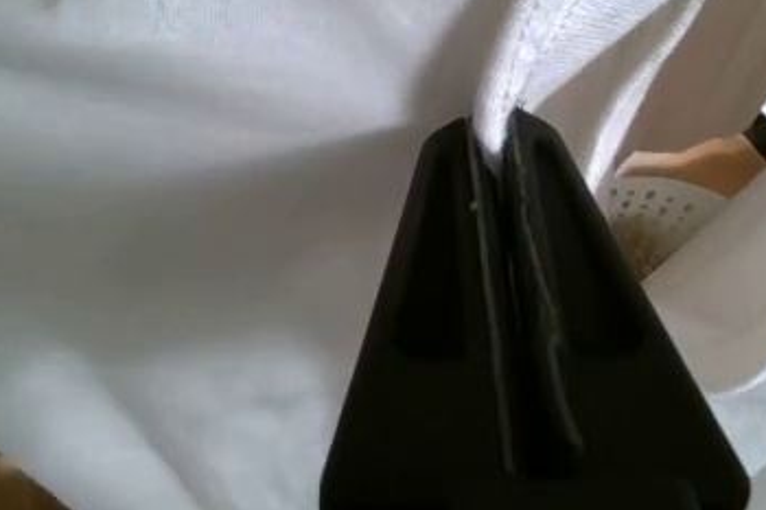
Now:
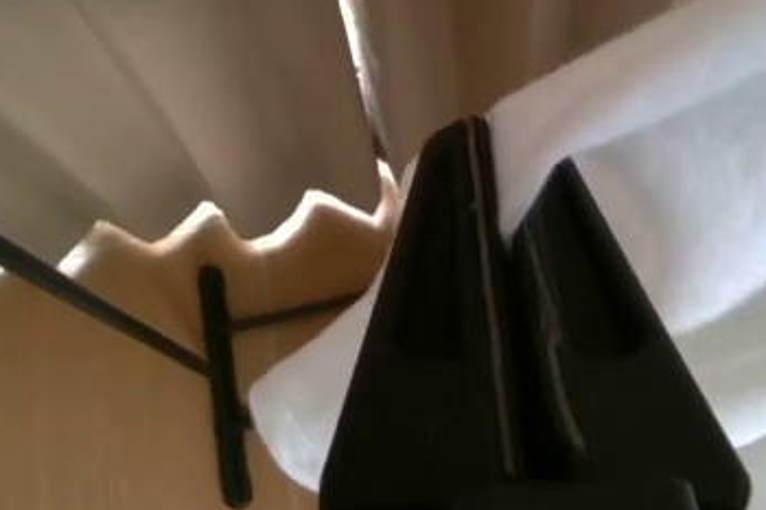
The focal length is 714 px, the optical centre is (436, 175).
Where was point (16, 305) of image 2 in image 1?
out of view
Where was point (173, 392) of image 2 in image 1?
out of view
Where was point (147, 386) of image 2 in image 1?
out of view
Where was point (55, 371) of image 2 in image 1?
out of view
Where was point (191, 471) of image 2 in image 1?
out of view
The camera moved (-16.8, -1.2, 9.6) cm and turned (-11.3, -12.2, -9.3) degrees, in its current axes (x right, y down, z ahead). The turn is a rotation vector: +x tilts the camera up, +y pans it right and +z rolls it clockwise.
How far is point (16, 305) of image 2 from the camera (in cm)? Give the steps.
Match in image 1: out of view, so can't triangulate
Depth by eye ≈ 133.7 cm
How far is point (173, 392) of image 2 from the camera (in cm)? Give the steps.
Match in image 1: out of view, so can't triangulate
Depth by eye ≈ 124.8 cm
